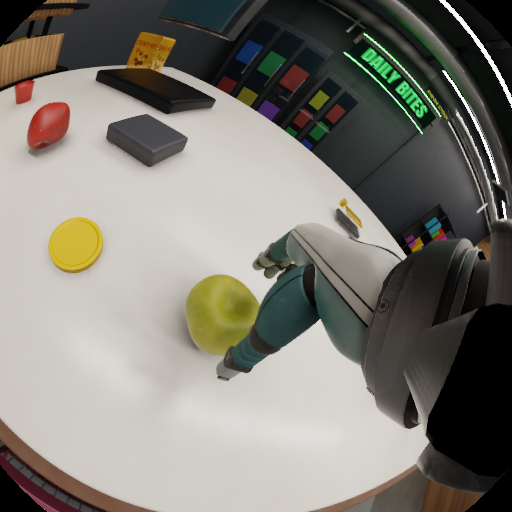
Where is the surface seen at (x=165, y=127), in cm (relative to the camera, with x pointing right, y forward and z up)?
(-19.2, 33.0, 27.2)

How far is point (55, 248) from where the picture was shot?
0.483 feet

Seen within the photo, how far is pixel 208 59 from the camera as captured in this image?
2345 mm

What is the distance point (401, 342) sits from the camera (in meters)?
0.034

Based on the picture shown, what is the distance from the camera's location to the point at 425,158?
113.13 inches

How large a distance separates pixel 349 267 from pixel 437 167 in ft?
17.512

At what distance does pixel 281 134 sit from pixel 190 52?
2966 mm

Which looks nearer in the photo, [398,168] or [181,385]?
[181,385]

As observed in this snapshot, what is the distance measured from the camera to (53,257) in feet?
0.463

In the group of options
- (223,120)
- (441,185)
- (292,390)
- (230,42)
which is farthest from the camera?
(441,185)

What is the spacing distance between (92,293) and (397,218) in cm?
547.7

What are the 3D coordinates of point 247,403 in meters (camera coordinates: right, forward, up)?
(-0.010, 0.196, -0.179)

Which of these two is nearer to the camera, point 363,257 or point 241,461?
point 363,257

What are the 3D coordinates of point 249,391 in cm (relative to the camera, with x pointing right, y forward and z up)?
(-0.8, 20.6, -16.7)

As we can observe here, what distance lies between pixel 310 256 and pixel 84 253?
23.8 centimetres

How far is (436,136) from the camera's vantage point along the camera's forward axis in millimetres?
2437

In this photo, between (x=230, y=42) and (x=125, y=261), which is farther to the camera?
(x=230, y=42)

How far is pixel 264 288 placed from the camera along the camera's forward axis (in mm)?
311

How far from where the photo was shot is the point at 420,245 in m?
3.519

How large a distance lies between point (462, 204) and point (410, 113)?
9.096ft

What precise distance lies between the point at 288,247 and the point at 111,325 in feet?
0.633

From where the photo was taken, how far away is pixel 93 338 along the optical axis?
0.143 meters

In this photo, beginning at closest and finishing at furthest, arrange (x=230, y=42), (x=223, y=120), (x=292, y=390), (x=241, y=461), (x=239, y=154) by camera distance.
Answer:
(x=241, y=461)
(x=292, y=390)
(x=239, y=154)
(x=223, y=120)
(x=230, y=42)
